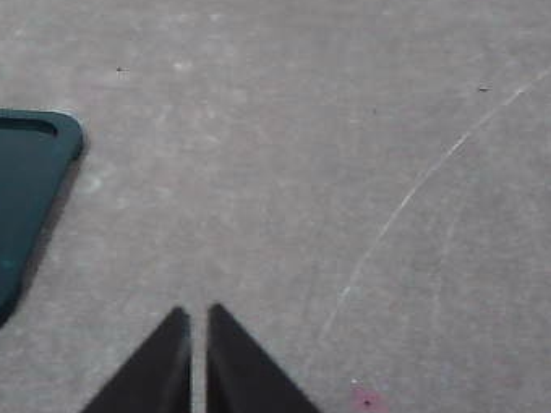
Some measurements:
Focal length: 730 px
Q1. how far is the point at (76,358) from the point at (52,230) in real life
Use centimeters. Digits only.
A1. 7.6

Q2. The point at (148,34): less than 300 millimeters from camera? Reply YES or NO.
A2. NO

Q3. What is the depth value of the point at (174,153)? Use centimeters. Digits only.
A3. 38.0

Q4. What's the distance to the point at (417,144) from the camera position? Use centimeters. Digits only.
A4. 40.5

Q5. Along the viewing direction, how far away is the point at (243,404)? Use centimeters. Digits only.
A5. 9.0

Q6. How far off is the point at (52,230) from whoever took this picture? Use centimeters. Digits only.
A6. 32.0

